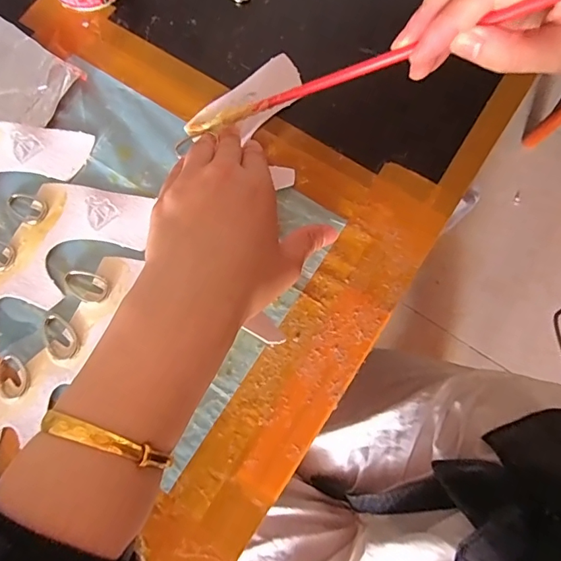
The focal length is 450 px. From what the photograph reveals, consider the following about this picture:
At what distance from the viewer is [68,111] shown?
31.7 centimetres

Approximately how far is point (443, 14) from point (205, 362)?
202 millimetres

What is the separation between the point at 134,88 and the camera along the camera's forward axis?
1.064 feet

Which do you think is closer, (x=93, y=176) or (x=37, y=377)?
(x=37, y=377)

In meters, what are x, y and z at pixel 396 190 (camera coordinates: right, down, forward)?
(0.080, -0.064, 0.319)

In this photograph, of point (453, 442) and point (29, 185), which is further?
point (453, 442)

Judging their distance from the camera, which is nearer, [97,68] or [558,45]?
[558,45]

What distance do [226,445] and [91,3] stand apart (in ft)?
1.144

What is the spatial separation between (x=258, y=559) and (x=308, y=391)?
20.6cm

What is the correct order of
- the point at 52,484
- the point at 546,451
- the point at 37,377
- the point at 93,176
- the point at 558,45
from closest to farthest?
1. the point at 52,484
2. the point at 558,45
3. the point at 37,377
4. the point at 93,176
5. the point at 546,451

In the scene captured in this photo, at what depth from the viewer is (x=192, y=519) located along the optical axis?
270 millimetres

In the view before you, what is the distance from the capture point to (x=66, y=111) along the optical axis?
0.316m

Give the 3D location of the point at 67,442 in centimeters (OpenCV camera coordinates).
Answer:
(-7.8, 5.9, 16.4)

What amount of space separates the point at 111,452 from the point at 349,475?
1.063ft

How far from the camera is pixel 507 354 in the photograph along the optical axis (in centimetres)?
104.7

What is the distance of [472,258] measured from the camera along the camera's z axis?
3.689ft

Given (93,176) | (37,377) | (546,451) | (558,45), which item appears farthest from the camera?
(546,451)

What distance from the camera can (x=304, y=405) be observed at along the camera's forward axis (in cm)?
28.5

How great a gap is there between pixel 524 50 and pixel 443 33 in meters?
0.039

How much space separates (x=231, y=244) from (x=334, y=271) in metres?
0.103

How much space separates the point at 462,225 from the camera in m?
1.144

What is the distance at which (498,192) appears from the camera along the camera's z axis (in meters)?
1.138

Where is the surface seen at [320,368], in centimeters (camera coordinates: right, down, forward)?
(2.3, 5.3, 29.0)
